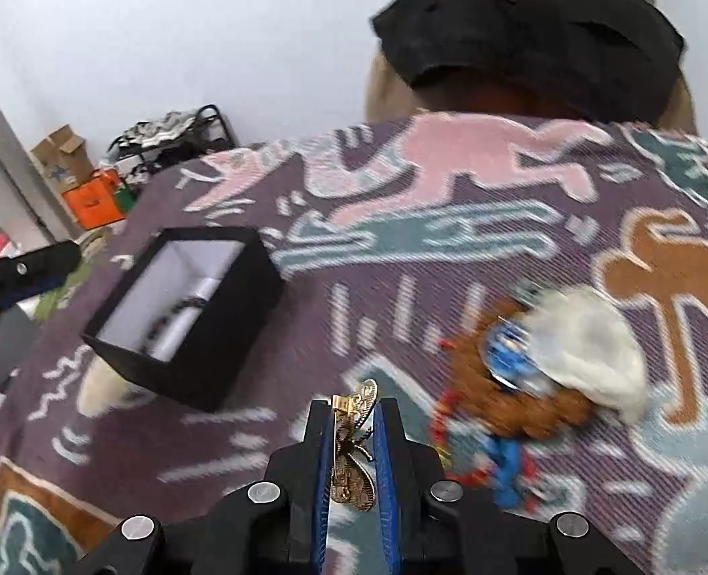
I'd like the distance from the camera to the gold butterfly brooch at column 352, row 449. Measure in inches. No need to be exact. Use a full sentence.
The distance between the lens and the gold butterfly brooch at column 352, row 449 is 5 inches.

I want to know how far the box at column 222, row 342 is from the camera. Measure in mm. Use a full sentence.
Relative to the camera, the box at column 222, row 342 sits at a depth of 251 millimeters.

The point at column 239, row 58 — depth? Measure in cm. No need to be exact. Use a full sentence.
Seen from the camera, the point at column 239, row 58 lies at a depth of 155 centimeters.

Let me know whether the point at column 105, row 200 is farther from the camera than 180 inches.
Nope.

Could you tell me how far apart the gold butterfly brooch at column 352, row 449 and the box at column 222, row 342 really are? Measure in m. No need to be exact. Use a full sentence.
The distance from the gold butterfly brooch at column 352, row 449 to the box at column 222, row 342 is 0.15 meters.

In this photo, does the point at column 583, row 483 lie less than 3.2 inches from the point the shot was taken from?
Nope.

